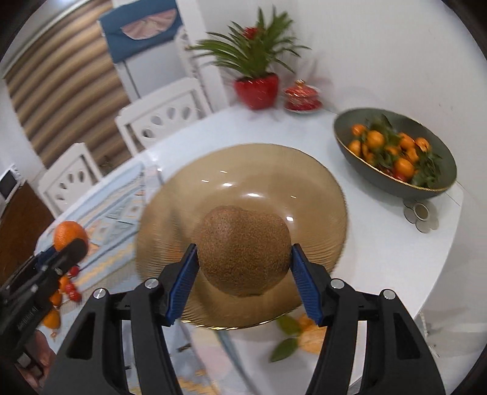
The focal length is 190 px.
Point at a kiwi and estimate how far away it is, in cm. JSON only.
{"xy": [244, 247], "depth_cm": 10.0}
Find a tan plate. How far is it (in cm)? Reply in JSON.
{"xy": [279, 180], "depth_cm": 29.1}
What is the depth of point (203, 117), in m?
0.72
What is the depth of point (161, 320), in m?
0.06
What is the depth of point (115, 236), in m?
0.32
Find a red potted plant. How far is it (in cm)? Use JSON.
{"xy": [249, 51], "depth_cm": 42.3}
